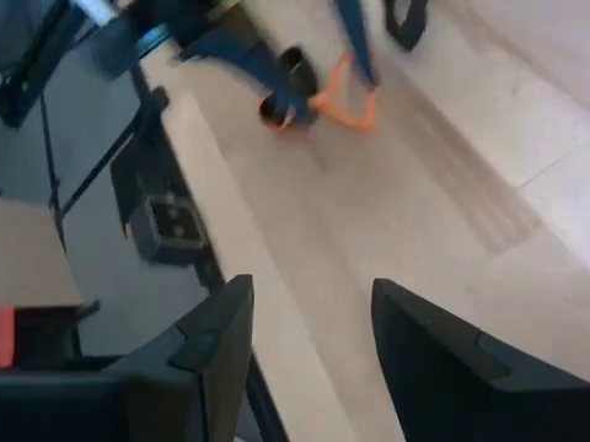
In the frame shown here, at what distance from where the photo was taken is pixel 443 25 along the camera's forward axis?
23.8 centimetres

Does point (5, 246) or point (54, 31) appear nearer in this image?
point (54, 31)

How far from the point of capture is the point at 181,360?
2.36 inches

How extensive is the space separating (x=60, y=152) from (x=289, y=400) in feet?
9.093

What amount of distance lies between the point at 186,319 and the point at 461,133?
19.4cm

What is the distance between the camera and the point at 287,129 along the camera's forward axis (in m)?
0.292

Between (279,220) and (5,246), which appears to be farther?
(5,246)

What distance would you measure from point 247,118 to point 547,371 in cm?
28.8

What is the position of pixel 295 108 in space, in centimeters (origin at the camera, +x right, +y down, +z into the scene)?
(0.0, -6.1, 21.6)

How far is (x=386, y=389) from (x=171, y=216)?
7.46 inches

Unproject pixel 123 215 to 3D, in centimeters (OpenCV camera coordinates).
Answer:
(-84.3, -2.7, 192.1)

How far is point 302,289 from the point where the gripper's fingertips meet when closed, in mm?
151

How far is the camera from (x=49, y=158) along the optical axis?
101.70 inches

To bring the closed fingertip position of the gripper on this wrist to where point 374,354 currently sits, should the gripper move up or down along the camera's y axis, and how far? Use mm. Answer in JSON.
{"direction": "down", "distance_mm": 55}

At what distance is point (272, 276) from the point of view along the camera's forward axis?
0.902ft

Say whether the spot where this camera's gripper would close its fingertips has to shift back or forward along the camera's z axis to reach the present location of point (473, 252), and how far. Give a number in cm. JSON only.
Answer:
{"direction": "forward", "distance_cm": 9.6}

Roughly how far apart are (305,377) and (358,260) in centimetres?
7.9

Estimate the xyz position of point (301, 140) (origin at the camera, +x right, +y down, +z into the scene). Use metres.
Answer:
(0.005, -0.057, 0.283)

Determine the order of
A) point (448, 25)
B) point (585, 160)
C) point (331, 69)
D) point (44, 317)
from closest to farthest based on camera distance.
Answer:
point (585, 160) → point (448, 25) → point (331, 69) → point (44, 317)

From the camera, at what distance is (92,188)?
7.154 feet

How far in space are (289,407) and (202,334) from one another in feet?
0.665

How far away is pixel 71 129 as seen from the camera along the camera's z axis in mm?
2472

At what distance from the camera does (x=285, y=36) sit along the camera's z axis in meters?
0.311

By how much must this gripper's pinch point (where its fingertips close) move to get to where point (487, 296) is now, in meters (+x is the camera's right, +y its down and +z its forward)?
(0.088, 0.017, 0.088)

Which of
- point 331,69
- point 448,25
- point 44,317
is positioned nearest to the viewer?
point 448,25

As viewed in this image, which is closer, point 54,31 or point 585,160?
point 585,160

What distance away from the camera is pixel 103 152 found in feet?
7.131
